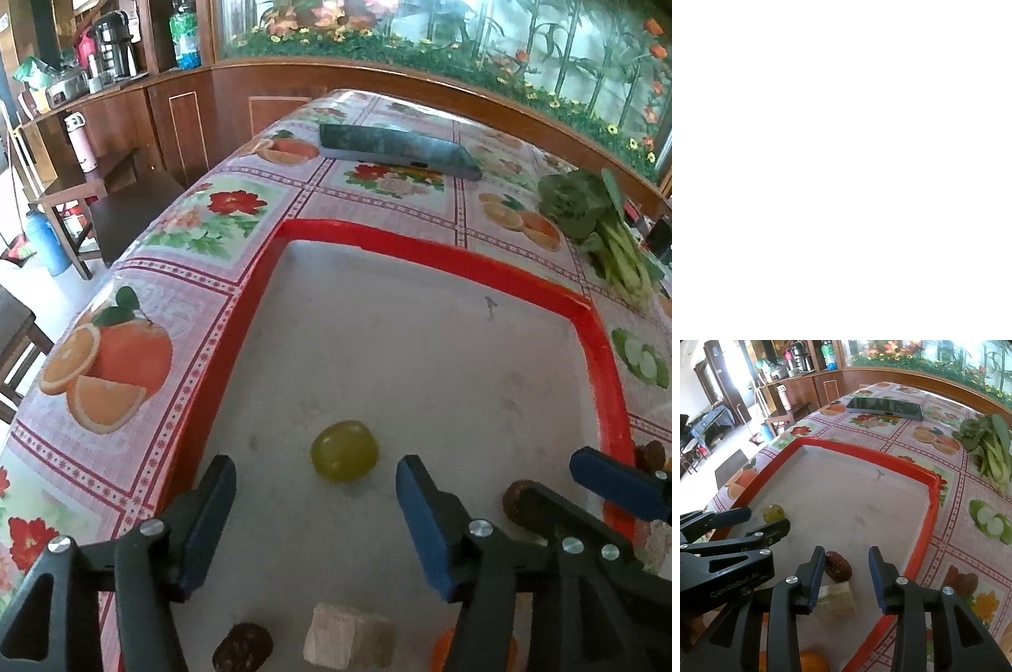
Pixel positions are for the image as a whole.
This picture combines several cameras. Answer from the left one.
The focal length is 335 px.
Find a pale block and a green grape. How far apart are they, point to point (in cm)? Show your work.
Pale block: at (350, 635), depth ≈ 8.0 cm
Green grape: at (344, 450), depth ≈ 12.3 cm
Gap across the image ≈ 5.3 cm
Depth gap = 12.3 - 8.0 = 4.3 cm
Distance = √(gap across the image² + depth gap²) = √(5.3² + 4.3²) = 6.8 cm
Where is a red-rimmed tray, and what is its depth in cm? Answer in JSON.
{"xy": [421, 255], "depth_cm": 16.8}
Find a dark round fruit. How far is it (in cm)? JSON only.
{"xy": [243, 651], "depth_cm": 8.5}
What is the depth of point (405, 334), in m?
0.166
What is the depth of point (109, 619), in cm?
9.4
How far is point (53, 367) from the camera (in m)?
0.144
